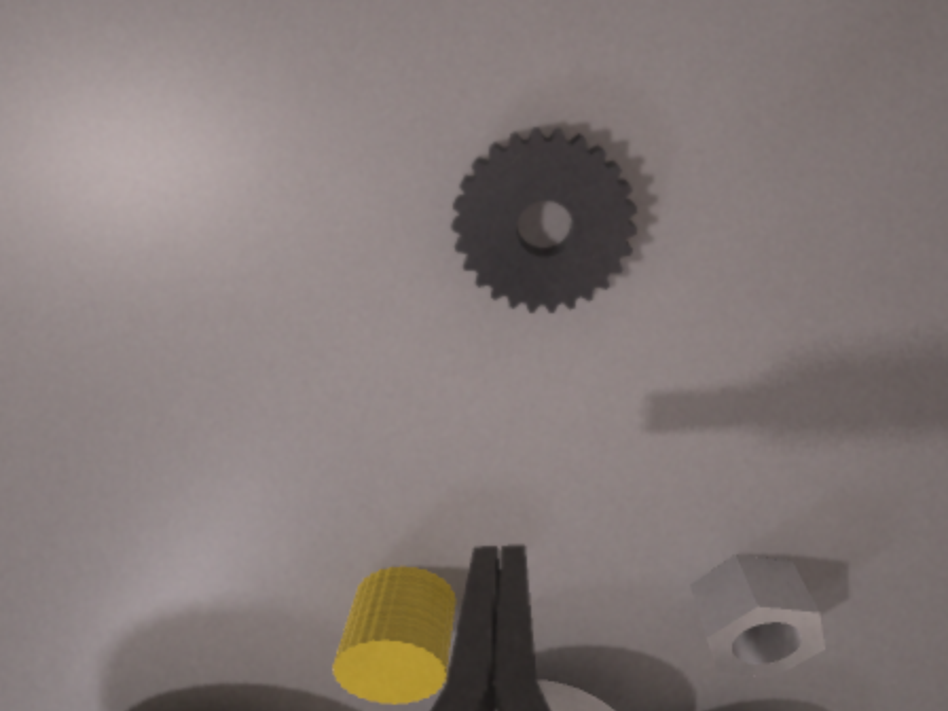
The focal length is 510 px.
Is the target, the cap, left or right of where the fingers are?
left
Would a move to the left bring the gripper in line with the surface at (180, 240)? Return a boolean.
true
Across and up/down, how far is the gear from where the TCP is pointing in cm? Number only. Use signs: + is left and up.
-0.7, +7.4
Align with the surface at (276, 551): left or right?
left
